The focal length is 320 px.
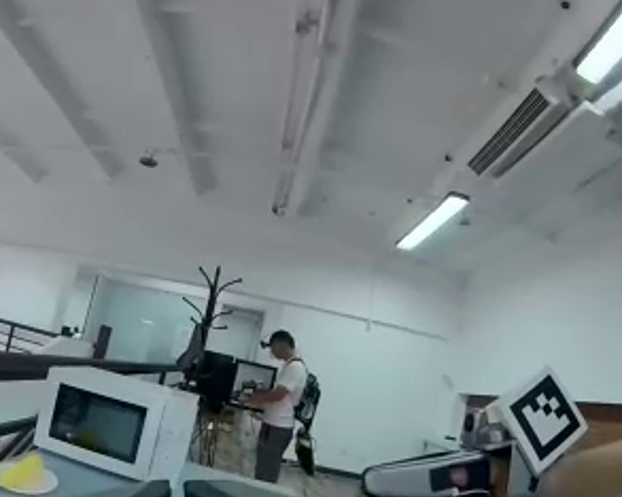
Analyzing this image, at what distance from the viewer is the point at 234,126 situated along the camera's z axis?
137.97 inches

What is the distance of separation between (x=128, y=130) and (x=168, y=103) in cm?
114.3

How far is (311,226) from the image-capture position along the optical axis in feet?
16.069

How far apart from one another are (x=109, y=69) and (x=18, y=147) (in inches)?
82.32

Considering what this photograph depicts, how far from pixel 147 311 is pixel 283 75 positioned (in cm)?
401.3

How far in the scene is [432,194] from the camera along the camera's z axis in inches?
148.99

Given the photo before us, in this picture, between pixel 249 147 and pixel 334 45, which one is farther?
pixel 249 147

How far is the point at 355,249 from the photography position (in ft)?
16.070

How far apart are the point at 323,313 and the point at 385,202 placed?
63.91 inches

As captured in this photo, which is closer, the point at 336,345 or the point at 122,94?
the point at 122,94

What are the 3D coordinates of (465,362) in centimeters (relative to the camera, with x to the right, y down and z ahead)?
(224.6, 145.0, 452.4)

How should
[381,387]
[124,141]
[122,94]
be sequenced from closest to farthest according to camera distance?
[122,94] < [124,141] < [381,387]

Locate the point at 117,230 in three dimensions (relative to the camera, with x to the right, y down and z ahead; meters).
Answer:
(-2.878, -0.399, 4.369)

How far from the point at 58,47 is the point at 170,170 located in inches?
87.60

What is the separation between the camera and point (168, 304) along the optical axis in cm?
486.2

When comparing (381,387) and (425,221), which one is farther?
(381,387)

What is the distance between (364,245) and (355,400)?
216.0cm

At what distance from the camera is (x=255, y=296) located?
4.431 m

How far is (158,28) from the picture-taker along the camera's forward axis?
2.257m

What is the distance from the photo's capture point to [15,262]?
374.8 centimetres

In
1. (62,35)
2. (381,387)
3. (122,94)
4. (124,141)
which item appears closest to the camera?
(62,35)

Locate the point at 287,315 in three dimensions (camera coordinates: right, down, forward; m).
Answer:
(-0.291, 0.902, 4.424)

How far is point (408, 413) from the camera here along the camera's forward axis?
14.107 feet
